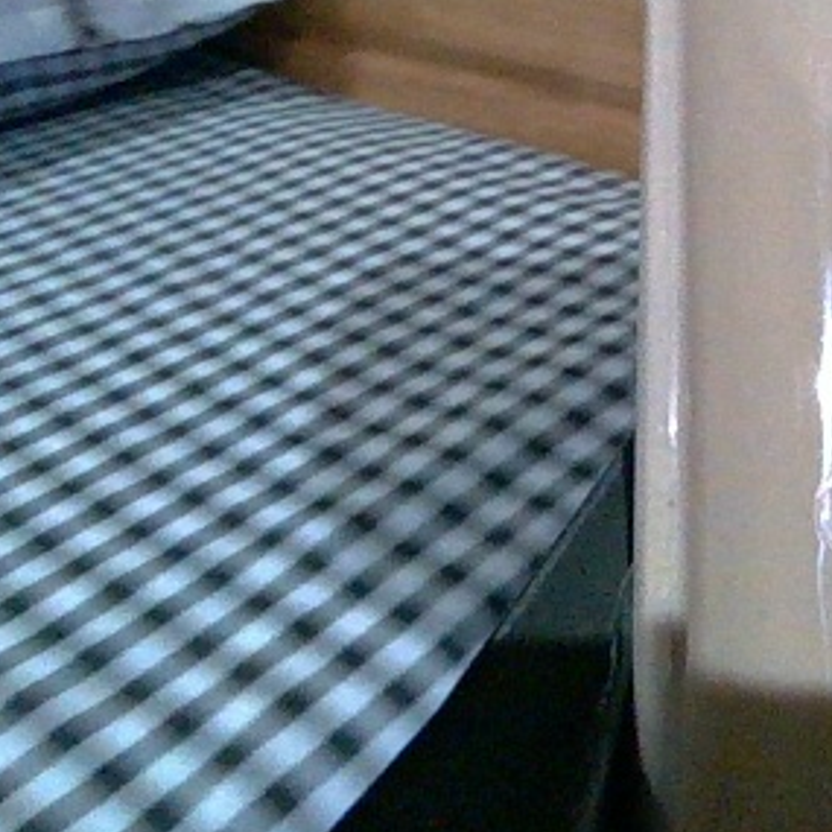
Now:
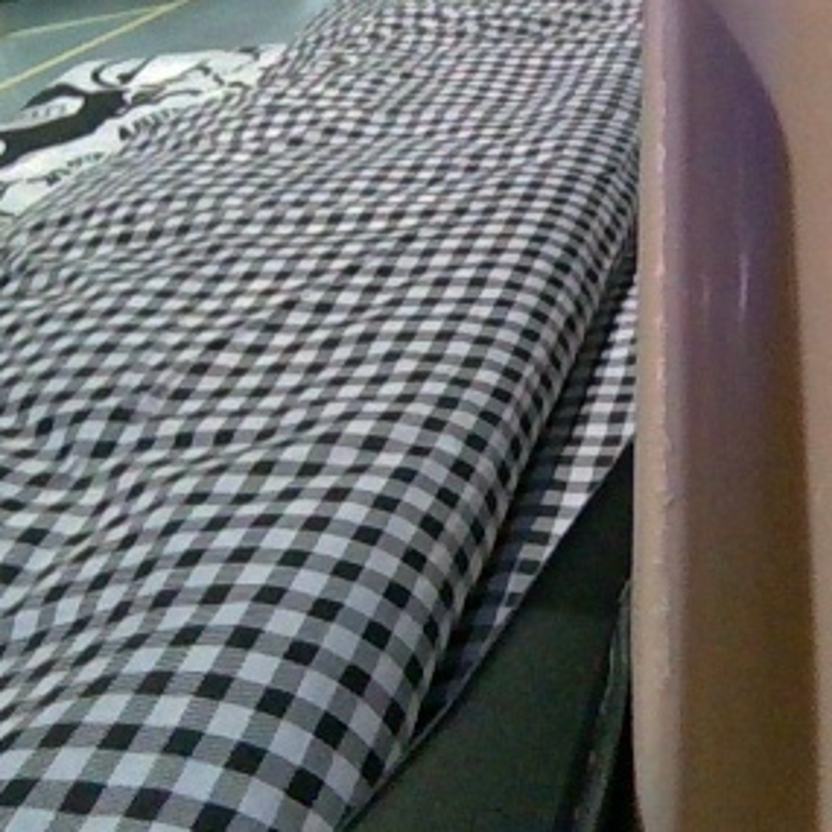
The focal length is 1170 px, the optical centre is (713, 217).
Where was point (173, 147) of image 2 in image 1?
out of view
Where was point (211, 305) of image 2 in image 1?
out of view
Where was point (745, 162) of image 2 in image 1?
moved
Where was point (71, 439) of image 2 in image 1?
out of view
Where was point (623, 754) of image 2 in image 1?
on the gripper
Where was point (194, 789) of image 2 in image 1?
out of view
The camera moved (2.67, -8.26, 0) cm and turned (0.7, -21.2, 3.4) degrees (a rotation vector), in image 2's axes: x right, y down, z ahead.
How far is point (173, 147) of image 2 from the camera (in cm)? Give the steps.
Same point in image 1: out of view, so can't triangulate
Estimated depth ≈ 104.1 cm
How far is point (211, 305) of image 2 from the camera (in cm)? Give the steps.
Same point in image 1: out of view, so can't triangulate
Estimated depth ≈ 70.3 cm
